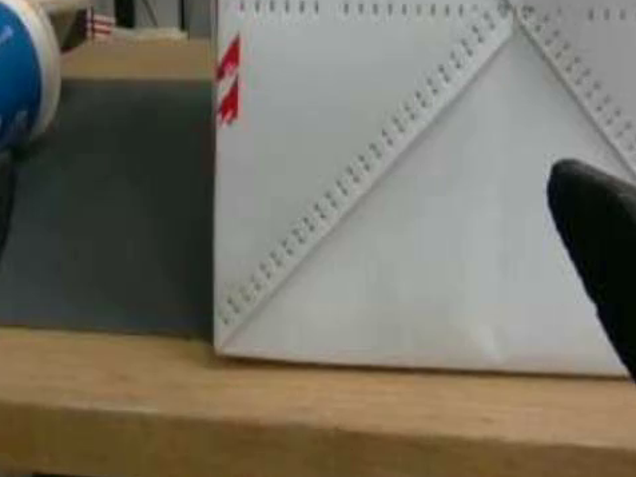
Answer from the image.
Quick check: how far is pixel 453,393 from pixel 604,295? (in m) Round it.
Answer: 0.10 meters
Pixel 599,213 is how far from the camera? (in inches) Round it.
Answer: 4 inches
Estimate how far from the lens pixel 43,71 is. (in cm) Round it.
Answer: 38 centimeters
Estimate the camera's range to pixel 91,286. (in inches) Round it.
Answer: 10 inches
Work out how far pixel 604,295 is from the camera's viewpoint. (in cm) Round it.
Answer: 11 centimeters
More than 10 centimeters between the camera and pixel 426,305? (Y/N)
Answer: Y
